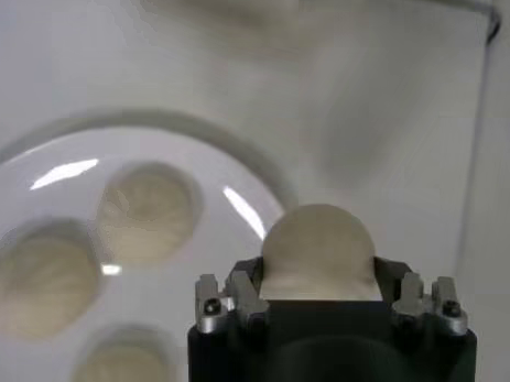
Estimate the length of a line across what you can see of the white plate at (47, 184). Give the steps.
Real size: about 19.3 cm
Edges: (114, 129), (114, 331)
Size in pixels = 331 - 129 = 202 px
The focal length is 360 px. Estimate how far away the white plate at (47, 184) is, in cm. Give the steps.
Distance = focal length * real size / size in pixels = 360 * 19.3 / 202 = 34.4 cm
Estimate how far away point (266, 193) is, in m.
0.39
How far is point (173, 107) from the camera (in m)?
0.37
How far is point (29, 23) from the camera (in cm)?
33.7
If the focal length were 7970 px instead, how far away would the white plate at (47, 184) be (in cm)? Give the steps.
Distance = focal length * real size / size in pixels = 7970 * 19.3 / 202 = 761.5 cm
